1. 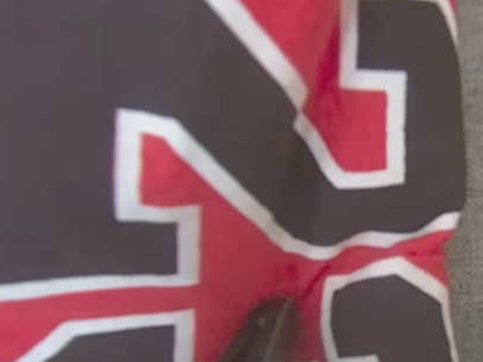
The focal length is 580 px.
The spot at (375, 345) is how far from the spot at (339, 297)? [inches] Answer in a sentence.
The estimated distance from the spot at (375, 345) to the spot at (339, 297) is 0.4 inches.
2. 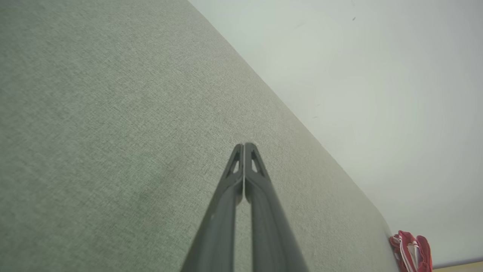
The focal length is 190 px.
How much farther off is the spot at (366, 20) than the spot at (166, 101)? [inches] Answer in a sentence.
In this image, the spot at (366, 20) is behind the spot at (166, 101) by roughly 10.9 inches.
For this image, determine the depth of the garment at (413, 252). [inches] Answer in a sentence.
The garment at (413, 252) has a depth from the camera of 17.7 inches.
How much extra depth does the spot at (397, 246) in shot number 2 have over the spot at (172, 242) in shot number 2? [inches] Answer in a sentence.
Subtracting the depth of the spot at (172, 242) in shot number 2 from that of the spot at (397, 246) in shot number 2 gives 13.8 inches.
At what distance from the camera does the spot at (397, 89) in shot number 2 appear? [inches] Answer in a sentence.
The depth of the spot at (397, 89) in shot number 2 is 21.5 inches.
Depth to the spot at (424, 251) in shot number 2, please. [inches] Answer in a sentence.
Measured from the camera, the spot at (424, 251) in shot number 2 is 17.7 inches away.
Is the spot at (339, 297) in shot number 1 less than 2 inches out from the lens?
No.
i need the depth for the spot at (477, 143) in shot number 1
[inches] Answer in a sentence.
From the look of it, the spot at (477, 143) in shot number 1 is 3.6 inches from the camera.
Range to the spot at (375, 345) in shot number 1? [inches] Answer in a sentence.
The estimated depth of the spot at (375, 345) in shot number 1 from the camera is 3.7 inches.
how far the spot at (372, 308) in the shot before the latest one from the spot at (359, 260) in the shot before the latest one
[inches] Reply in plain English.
Straight-line distance, the spot at (372, 308) in the shot before the latest one to the spot at (359, 260) in the shot before the latest one: 0.3 inches.
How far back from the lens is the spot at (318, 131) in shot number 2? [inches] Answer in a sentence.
From the lens, the spot at (318, 131) in shot number 2 is about 26.9 inches away.
